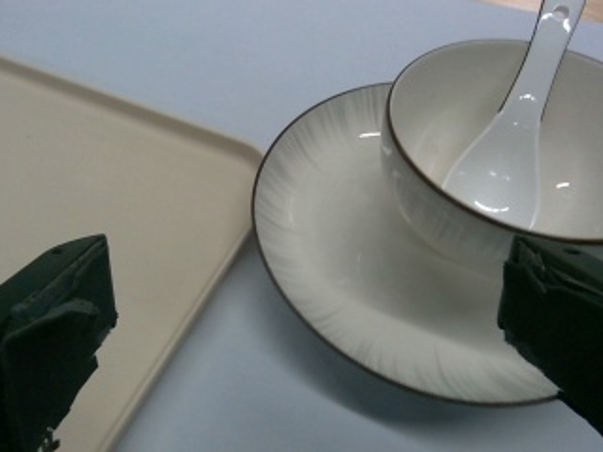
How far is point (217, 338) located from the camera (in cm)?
19.3

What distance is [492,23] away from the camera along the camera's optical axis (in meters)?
0.340

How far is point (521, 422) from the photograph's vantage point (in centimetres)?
17.8

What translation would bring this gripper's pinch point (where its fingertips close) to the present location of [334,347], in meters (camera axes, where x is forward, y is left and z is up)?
(0.048, -0.012, -0.041)

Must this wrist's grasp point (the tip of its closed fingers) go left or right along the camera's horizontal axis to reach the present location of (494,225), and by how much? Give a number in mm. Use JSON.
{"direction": "right", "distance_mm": 65}

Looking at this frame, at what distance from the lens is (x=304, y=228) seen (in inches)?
8.59

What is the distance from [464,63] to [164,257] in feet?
0.588

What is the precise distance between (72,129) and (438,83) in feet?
0.759

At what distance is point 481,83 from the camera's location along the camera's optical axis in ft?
0.672

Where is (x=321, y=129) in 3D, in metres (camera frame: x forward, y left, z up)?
(0.241, -0.011, 0.057)

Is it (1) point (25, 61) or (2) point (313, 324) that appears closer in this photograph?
(2) point (313, 324)

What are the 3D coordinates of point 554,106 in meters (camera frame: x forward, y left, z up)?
(0.199, -0.118, 0.056)

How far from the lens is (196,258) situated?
0.216 metres

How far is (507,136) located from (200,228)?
162 millimetres

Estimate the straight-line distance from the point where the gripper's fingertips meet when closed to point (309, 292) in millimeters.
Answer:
84

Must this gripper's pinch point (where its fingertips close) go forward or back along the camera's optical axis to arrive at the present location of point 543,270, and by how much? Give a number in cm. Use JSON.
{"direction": "back", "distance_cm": 3.1}

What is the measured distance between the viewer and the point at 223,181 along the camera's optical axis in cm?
24.4

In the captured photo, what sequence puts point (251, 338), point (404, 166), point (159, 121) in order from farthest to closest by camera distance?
point (159, 121), point (251, 338), point (404, 166)

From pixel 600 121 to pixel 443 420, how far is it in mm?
148

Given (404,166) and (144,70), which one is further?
(144,70)

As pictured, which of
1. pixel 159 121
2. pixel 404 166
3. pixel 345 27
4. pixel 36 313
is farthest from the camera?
pixel 345 27

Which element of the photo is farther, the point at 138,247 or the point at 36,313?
the point at 138,247

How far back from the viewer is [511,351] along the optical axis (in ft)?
0.605

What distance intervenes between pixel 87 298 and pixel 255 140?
0.204m

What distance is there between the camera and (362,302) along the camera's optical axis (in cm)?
19.9

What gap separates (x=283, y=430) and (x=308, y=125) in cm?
15.8

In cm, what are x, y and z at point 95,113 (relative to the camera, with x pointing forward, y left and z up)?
(27.6, 14.5, 7.9)
